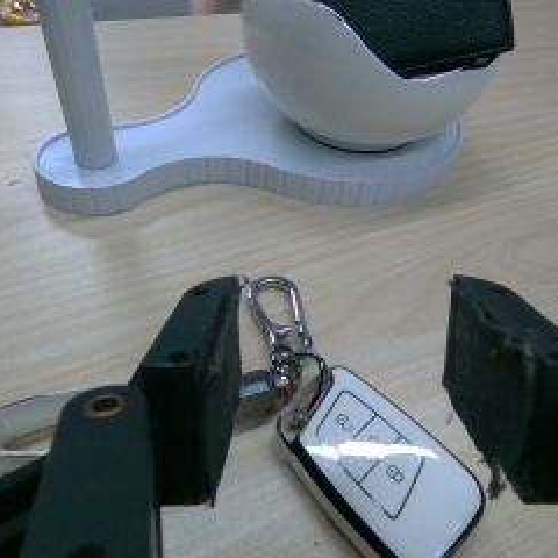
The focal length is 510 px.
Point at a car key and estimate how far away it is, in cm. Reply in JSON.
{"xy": [382, 459], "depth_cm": 15.2}
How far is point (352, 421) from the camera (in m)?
0.16
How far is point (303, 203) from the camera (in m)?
0.26
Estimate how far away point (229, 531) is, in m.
0.15
